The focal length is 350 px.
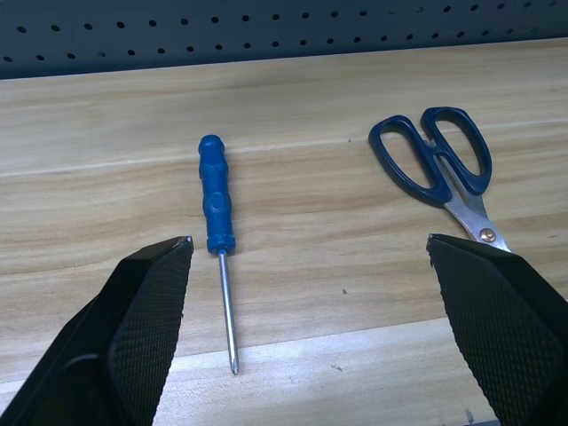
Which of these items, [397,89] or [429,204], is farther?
[397,89]

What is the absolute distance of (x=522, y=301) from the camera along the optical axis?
6.5 centimetres

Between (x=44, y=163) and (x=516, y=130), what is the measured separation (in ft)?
1.206

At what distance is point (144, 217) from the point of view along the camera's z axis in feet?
0.782

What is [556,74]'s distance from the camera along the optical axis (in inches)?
12.19

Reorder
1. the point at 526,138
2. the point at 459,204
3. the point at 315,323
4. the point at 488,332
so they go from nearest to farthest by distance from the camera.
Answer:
1. the point at 488,332
2. the point at 315,323
3. the point at 459,204
4. the point at 526,138

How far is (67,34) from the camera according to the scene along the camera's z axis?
0.903 feet

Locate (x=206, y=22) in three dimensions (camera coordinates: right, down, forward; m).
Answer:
(-0.062, -0.155, 0.281)

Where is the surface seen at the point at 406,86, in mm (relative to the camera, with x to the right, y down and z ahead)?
(106, -110, 300)

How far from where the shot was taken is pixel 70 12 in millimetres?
261

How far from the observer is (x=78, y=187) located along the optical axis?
9.77 inches

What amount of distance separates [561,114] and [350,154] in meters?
0.185

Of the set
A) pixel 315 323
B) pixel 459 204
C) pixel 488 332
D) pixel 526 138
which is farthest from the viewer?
pixel 526 138

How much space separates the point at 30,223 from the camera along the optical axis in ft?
0.768

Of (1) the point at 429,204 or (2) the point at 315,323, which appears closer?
(2) the point at 315,323

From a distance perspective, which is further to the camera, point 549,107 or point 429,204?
point 549,107

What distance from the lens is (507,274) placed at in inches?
2.78

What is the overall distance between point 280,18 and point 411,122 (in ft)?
0.446

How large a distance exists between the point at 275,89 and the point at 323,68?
4.9 cm

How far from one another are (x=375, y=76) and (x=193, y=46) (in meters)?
0.160

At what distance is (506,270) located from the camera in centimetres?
7.2

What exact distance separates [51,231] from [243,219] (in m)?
0.129

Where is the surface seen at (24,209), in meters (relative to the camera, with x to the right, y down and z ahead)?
(-0.179, -0.003, 0.239)
